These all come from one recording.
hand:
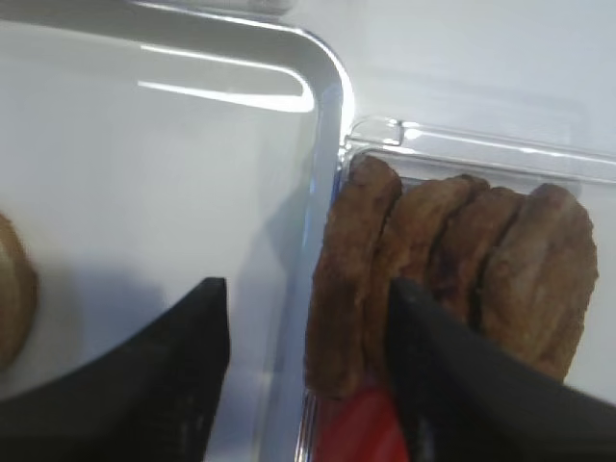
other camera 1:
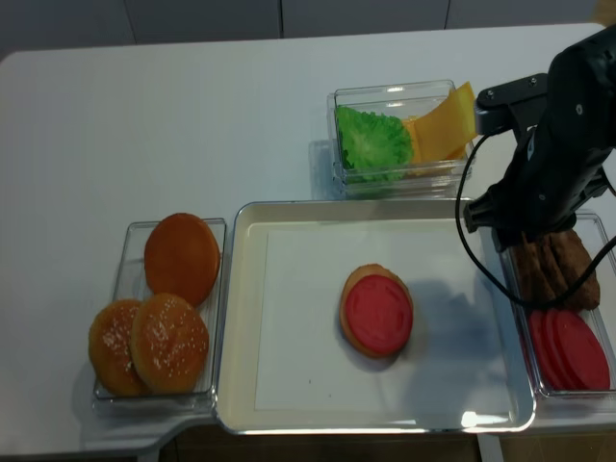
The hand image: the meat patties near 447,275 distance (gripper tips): 62 mm
